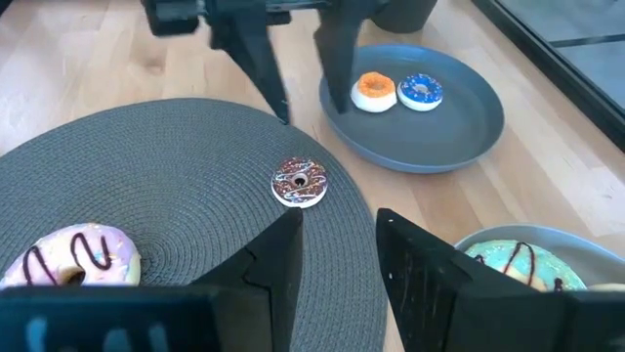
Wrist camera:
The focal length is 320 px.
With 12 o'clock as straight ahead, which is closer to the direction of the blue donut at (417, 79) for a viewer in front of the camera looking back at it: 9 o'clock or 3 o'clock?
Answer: 9 o'clock
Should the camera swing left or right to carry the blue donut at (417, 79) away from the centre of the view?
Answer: left
